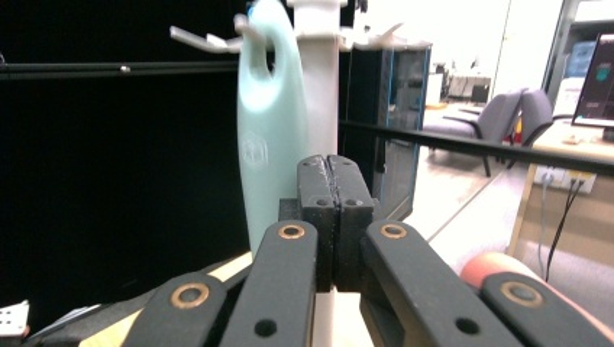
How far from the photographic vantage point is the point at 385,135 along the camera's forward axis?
1.170 meters

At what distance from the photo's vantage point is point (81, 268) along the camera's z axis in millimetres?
1071

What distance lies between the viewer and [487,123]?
2.767 metres

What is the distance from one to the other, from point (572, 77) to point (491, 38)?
3.651 ft

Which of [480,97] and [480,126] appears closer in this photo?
[480,126]

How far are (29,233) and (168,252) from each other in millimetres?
466

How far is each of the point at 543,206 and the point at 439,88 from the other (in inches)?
158.43

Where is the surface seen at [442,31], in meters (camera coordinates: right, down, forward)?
(2.024, -2.117, 4.647)

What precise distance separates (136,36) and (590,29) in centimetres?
475.2

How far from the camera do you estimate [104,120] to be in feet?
3.271

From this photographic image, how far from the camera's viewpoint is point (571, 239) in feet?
3.975

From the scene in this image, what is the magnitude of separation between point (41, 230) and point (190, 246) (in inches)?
20.84

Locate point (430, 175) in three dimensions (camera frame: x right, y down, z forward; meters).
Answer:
(1.170, 0.022, 2.948)

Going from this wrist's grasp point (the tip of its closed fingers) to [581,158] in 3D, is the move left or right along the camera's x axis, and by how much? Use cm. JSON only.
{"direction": "right", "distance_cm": 73.0}

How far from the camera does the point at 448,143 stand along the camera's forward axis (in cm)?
102.1

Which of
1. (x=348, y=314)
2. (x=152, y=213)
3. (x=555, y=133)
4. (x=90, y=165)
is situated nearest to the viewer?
(x=348, y=314)

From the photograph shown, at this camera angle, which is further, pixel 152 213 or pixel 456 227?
pixel 456 227

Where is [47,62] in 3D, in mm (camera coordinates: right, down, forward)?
(-705, -301, 850)

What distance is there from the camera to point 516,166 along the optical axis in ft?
10.194

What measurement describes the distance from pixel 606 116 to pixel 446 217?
1.095 meters

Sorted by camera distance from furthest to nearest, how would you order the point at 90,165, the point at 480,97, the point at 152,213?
the point at 480,97 → the point at 152,213 → the point at 90,165

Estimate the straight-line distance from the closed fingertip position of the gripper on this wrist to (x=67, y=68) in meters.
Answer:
1.054

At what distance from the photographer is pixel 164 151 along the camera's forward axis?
1.168 metres

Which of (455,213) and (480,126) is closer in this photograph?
(455,213)

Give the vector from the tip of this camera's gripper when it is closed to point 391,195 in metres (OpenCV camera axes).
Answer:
(0.505, 0.130, 1.778)

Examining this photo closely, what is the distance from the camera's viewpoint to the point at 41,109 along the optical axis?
87.5cm

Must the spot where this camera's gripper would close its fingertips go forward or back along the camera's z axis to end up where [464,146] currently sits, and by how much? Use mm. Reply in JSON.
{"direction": "forward", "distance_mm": 882}
